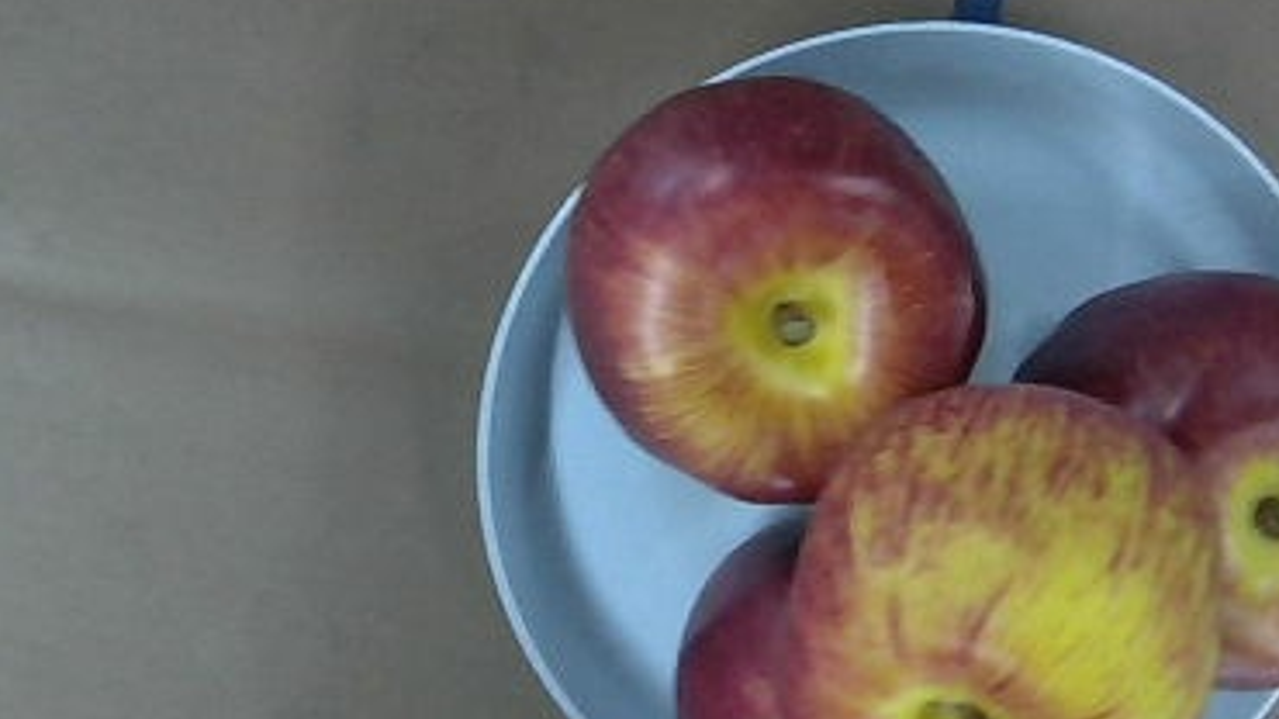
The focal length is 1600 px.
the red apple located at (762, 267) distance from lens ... 275mm.
